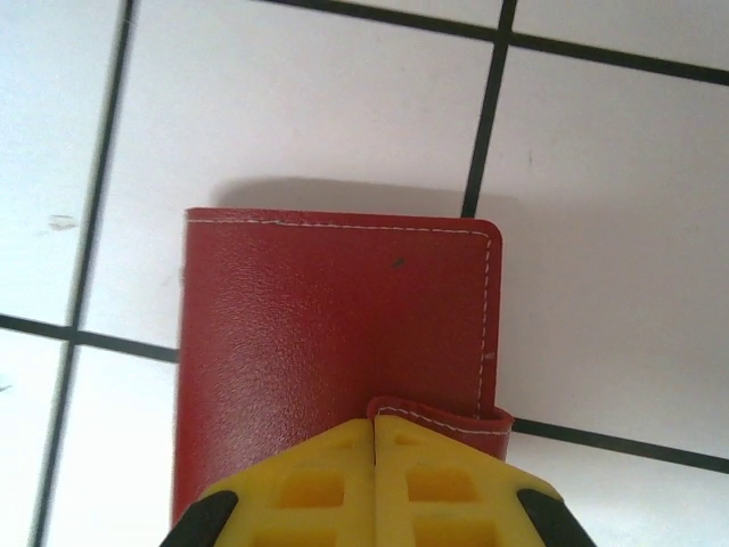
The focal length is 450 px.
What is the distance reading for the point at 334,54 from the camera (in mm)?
119

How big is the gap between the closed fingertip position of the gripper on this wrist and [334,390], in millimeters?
17

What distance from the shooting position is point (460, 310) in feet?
0.35

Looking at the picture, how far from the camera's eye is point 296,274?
10.7 centimetres

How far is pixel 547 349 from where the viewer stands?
12.0cm

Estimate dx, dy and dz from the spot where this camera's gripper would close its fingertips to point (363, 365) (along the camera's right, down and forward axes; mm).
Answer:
(-2, -14, 12)

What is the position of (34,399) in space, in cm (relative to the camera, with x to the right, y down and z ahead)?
(-9.2, 3.4, 12.5)

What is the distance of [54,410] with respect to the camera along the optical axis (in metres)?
0.12

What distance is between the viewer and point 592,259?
4.67 inches

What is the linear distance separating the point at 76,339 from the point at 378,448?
0.10m

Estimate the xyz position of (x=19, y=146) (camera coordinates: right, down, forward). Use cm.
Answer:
(-9.4, -3.6, 12.2)

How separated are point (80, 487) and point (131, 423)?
0.02m

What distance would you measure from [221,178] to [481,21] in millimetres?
80

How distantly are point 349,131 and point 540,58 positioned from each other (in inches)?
2.11

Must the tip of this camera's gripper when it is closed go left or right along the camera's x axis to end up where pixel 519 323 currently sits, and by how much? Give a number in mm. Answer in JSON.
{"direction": "right", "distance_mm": 39}

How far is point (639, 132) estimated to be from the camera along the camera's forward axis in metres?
0.12

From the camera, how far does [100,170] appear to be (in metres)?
0.12

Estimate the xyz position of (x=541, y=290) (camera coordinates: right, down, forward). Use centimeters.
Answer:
(4.7, 0.3, 11.9)

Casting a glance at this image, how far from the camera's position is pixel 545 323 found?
4.70 inches

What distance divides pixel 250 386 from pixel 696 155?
129 mm

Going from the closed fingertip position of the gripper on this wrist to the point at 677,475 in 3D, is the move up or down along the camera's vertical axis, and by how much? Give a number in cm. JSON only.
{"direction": "down", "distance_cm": 1.9}

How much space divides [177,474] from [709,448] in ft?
0.46
